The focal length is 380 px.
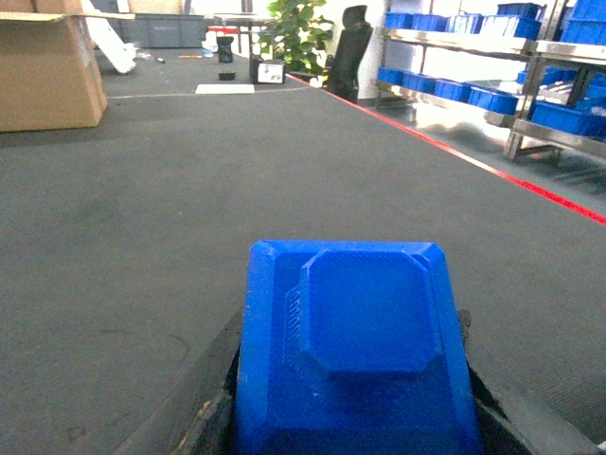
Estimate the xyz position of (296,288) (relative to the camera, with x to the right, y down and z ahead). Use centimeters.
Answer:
(-0.3, 1.0, 7.2)

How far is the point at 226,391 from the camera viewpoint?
0.068 m

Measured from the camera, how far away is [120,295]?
42.3cm

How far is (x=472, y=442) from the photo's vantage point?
2.76 inches

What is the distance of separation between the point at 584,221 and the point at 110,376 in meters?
0.699

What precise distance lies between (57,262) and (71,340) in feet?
0.512

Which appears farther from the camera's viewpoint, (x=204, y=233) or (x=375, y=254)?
(x=204, y=233)

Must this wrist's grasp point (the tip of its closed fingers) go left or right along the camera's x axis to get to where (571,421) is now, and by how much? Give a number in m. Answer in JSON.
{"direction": "right", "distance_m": 0.204}

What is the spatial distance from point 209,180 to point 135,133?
0.368 metres

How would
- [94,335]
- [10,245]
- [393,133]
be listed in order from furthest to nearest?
[393,133] → [10,245] → [94,335]

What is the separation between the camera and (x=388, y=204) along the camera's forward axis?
649 millimetres

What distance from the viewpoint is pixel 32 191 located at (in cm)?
64.7

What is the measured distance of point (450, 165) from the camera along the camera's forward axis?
0.830 m

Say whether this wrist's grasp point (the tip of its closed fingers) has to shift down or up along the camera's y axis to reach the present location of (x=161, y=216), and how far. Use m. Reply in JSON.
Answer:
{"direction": "up", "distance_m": 0.054}

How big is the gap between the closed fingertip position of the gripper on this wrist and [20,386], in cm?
34.9

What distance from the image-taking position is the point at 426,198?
674mm

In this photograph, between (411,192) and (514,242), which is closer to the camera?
(514,242)

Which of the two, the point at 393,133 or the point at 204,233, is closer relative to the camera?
the point at 204,233

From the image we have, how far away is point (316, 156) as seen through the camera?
839 millimetres

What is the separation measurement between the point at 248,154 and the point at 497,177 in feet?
1.707

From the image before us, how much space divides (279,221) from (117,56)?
1473mm

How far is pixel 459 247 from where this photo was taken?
1.754 ft

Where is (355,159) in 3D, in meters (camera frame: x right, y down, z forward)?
(0.094, -0.169, 0.837)

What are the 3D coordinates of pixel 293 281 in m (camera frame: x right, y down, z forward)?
(-0.004, 0.009, 0.075)

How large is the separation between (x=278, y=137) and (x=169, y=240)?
499mm

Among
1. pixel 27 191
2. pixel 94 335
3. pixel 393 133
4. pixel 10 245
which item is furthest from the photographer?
pixel 393 133

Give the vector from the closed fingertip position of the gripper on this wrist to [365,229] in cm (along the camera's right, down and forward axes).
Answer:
(6.9, -3.3, 46.9)
